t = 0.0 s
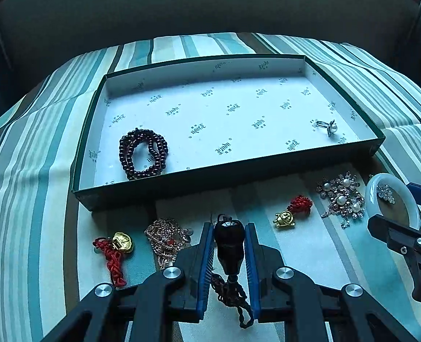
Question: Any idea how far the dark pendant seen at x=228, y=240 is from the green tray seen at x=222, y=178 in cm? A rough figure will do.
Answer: 9

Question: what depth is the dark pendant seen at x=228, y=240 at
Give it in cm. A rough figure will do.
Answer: 11

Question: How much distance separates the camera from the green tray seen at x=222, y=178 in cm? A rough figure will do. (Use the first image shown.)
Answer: 19

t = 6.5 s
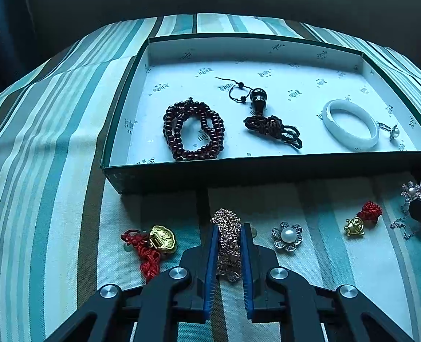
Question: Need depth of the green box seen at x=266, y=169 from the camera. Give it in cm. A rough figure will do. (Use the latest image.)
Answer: 14

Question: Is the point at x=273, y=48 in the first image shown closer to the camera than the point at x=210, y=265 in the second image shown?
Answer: no

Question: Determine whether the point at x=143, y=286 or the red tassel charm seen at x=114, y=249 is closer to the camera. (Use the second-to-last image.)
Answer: point at x=143, y=286

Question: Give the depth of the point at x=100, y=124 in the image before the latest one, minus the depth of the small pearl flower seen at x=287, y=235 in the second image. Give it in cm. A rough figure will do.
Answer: 12

